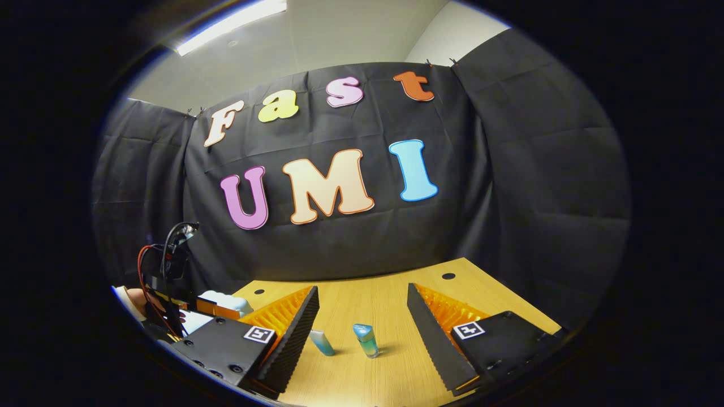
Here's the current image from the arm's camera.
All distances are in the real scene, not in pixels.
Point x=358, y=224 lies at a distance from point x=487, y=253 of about 0.687 m.
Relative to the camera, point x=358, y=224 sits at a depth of 0.752 m.
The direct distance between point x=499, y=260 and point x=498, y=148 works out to 0.671 m.
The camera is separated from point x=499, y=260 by 0.747 m.
